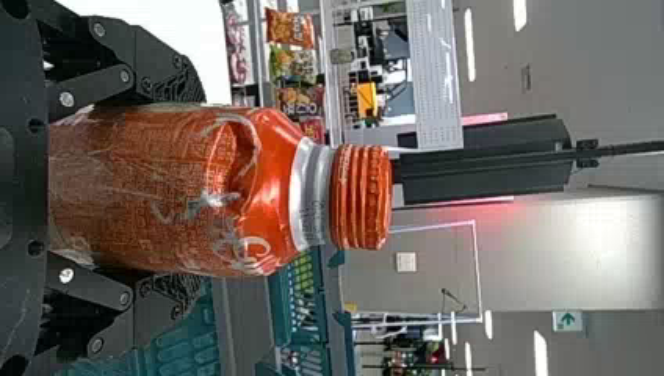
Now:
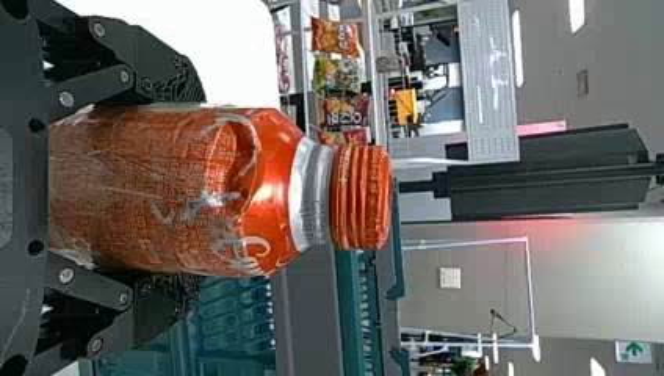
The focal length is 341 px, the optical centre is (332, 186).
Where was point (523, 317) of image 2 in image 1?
[471, 294]
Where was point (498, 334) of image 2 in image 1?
[453, 312]
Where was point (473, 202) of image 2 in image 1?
[424, 188]
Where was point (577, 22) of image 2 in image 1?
[519, 21]
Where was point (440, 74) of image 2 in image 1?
[400, 68]
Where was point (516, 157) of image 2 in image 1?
[460, 145]
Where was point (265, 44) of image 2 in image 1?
[214, 33]
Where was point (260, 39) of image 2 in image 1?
[209, 28]
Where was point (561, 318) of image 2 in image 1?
[505, 294]
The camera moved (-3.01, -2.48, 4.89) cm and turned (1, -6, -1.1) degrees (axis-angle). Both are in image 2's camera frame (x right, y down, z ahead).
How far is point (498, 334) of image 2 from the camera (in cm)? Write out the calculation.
Match in image 1: (453, 312)
Lens distortion: small
Corrected for the turn = (453, 312) rotated by (-1, 6, 1.1) degrees = (493, 327)
Parallax in y = 327 - 334 = -7 px, too small to triangulate
Depth by eye ≈ 204.8 cm
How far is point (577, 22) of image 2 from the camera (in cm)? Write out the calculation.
Match in image 1: (519, 21)
Lens distortion: small
Corrected for the turn = (519, 21) rotated by (-1, 6, 1.1) degrees = (570, 22)
Parallax in x = 570 - 577 = -7 px, too small to triangulate
Depth by eye ≈ 366.7 cm
